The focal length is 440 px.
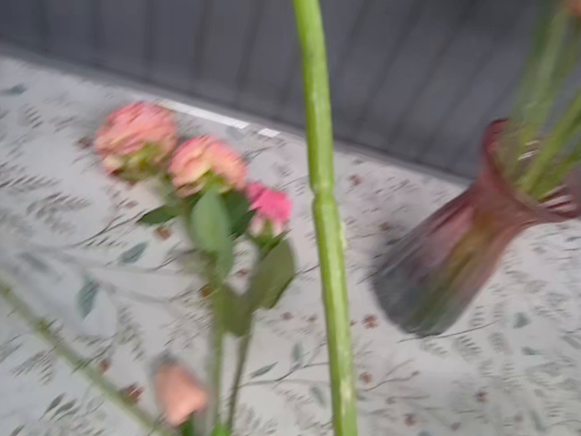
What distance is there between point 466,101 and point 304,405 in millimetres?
430

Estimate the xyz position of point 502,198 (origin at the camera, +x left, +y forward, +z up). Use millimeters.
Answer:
(-165, 322, 14)

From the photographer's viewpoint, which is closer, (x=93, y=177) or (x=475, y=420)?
(x=475, y=420)

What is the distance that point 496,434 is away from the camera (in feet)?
1.388

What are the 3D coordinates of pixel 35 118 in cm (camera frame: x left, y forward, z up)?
(25.8, 49.7, 9.5)

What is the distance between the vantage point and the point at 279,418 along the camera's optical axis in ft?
1.247

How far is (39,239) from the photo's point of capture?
420 millimetres

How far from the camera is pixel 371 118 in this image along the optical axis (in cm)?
61.7

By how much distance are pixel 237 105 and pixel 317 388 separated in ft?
1.220

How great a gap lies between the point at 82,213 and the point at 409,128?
1.396 feet

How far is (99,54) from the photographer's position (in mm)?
577

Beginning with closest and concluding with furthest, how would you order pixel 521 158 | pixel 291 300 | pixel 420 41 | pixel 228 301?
pixel 521 158 → pixel 228 301 → pixel 291 300 → pixel 420 41

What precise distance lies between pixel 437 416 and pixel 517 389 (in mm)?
119

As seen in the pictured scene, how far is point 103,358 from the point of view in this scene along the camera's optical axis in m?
0.374

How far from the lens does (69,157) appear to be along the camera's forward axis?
48.1 centimetres

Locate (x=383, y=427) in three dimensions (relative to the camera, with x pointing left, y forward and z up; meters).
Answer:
(-0.089, 0.399, -0.185)

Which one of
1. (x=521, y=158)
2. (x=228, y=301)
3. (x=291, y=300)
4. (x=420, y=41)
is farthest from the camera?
(x=420, y=41)

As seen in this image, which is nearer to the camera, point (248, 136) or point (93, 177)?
point (93, 177)

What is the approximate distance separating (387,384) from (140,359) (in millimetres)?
230

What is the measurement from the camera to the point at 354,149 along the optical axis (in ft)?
2.028

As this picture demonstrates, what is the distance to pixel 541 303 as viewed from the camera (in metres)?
0.553

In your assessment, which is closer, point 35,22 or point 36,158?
point 36,158

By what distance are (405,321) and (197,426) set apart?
22.2cm
